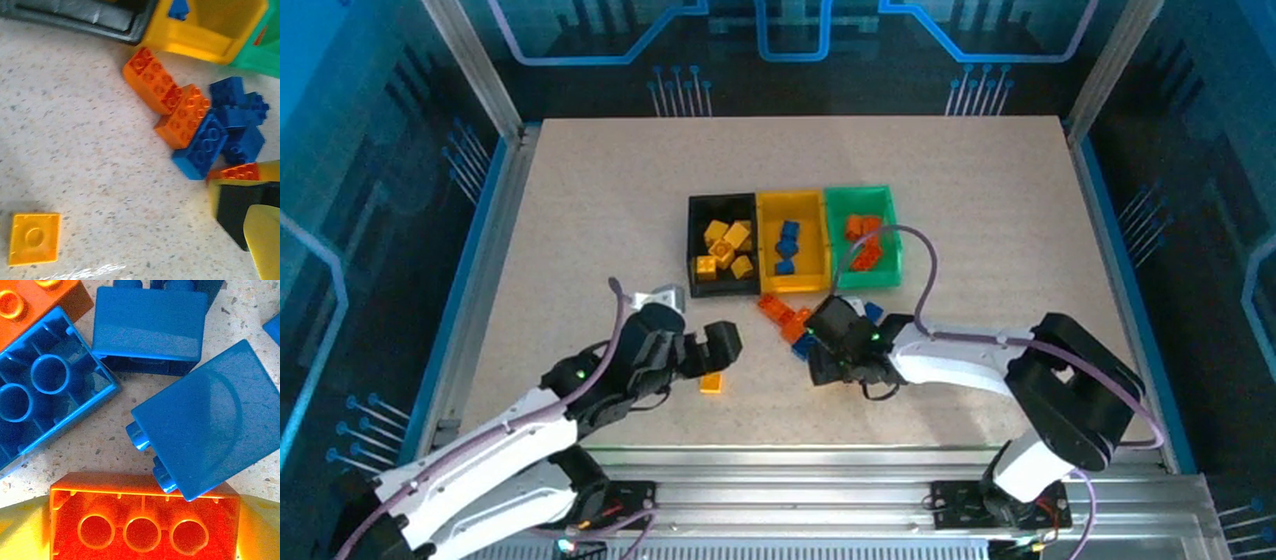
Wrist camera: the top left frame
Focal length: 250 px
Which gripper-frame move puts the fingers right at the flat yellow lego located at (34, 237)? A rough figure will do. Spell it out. fifty-eight millimetres to the left, seventy-two millimetres down, forty-seven millimetres forward
